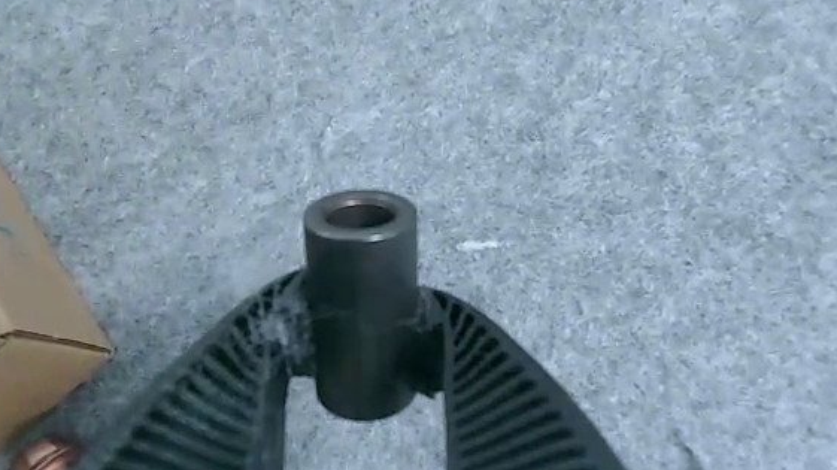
Side to side, the width of the sleeve at x=358, y=287 is about two centimetres.
The longest side of the sleeve at x=358, y=287 is approximately four centimetres.
The camera sees the sleeve at x=358, y=287 at a depth of eleven centimetres.
